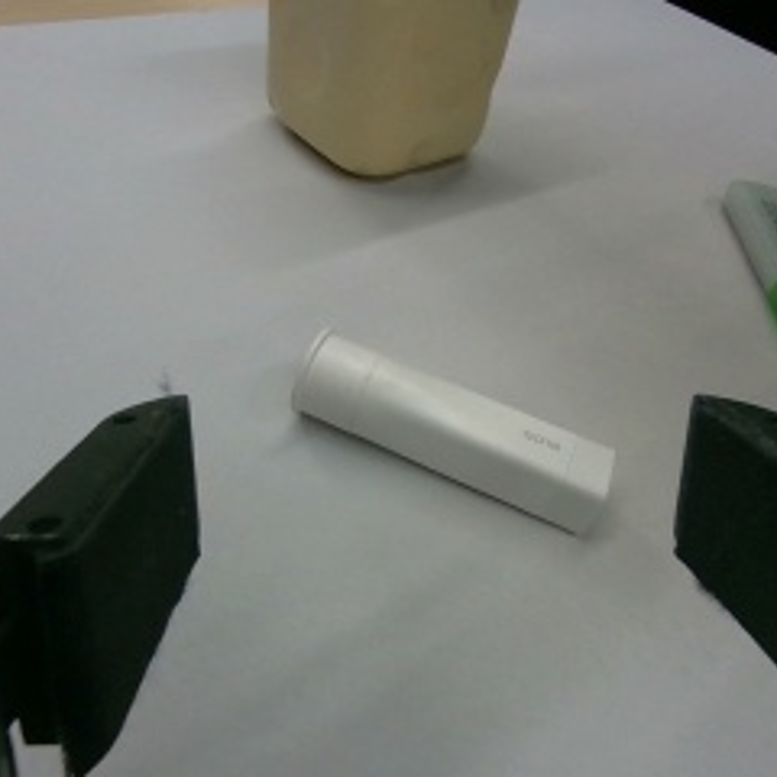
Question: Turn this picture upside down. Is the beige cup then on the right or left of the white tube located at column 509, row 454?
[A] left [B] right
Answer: [B] right

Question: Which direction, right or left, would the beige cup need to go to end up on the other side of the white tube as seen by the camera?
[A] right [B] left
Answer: [A] right

